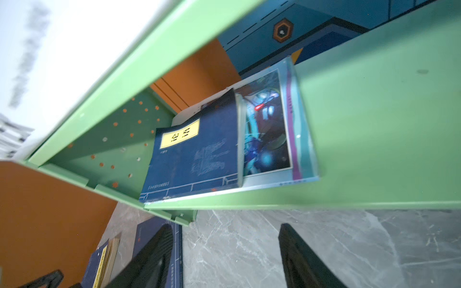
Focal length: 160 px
Q1. Printed on a clear overhead transparency and flipped over, which side of the navy book @ 194,159 would the teal picture magazine @ 272,134 show up on, left or right?
A1. Left.

Q2. If a plan requires the teal picture magazine @ 272,134 to be left of the gripper in the camera view, is that requirement met?
A2. No.

